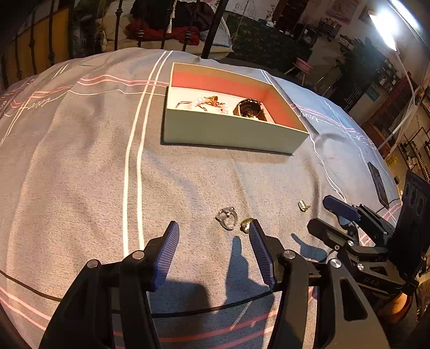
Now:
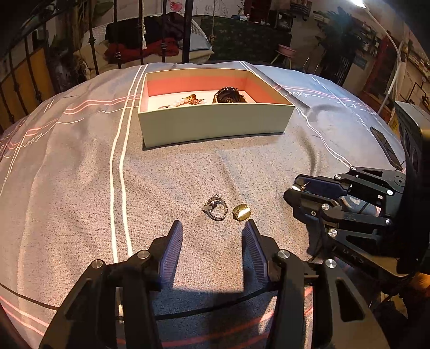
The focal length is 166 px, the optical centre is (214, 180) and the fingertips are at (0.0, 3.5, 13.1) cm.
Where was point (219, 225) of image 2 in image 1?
[229, 234]
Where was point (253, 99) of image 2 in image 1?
[271, 116]
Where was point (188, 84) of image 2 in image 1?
[211, 84]
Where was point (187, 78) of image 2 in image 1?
[211, 78]
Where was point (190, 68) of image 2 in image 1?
[216, 68]
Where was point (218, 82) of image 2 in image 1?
[240, 89]
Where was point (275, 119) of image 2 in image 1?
[289, 142]
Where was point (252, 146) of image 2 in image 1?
[264, 163]
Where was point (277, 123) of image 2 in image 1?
[290, 145]
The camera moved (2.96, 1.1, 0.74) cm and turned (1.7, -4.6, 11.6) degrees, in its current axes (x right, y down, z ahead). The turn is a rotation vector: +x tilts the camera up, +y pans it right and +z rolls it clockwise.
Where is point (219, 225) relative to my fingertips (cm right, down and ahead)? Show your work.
Same point in image 1: (229, 234)
Lens distortion: small
With the camera's turn undone = (229, 234) rotated by (-1.7, 4.6, -11.6) degrees = (254, 235)
Disparity in x = 254 - 219 = 35 px
Pixels from centre = 254 - 214 = 40 px
Depth = (focal length * move right - pixels from centre * move ahead) / disparity = (166 * 2.96 - 40 * 0.74) / 35 = (491.36 - 29.6) / 35 = 461.76 / 35 = 13.2 cm
Right of the camera = (x - centre x) * depth / focal length = (219 - 214) * 13.2 / 166 = 0.4 cm
Down from the camera = (y - centre y) * depth / focal length = (225 - 180) * 13.2 / 166 = 3.6 cm
From the fingertips = (right, down, depth) - fingertips = (0.4, 3.6, 13.2) - (0.0, 3.5, 13.1) = (0.4, 0.1, 0.1) cm
Between the fingers? yes
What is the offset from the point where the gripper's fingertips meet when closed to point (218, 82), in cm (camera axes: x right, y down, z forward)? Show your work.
Same point in image 1: (240, 89)
Lens distortion: large, but it has little effect on this depth
With the camera's turn undone = (240, 89) rotated by (-1.7, 4.6, -11.6) degrees = (235, 90)
Disparity in x = 235 - 218 = 17 px
Pixels from centre = 235 - 214 = 21 px
Depth = (focal length * move right - pixels from centre * move ahead) / disparity = (166 * 2.96 - 21 * 0.74) / 17 = (491.36 - 15.54) / 17 = 475.82 / 17 = 28.0 cm
Right of the camera ~ 0.7 cm
Down from the camera ~ -19.0 cm
From the fingertips = (right, down, depth) - fingertips = (0.7, -19.0, 28.0) - (0.0, 3.5, 13.1) = (0.7, -22.5, 14.9) cm
Between the fingers? no
